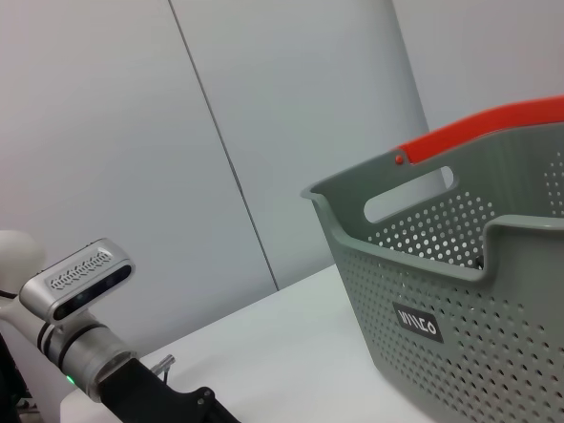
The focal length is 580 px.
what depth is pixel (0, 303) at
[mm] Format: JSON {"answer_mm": 556}
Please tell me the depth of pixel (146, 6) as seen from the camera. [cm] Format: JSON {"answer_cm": 84.0}
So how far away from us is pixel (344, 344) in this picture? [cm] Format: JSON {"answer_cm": 66.0}
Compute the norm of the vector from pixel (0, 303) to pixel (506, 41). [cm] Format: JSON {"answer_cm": 62.2}
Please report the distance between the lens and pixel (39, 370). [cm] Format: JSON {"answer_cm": 85.6}
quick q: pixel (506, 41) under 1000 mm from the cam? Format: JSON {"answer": true}
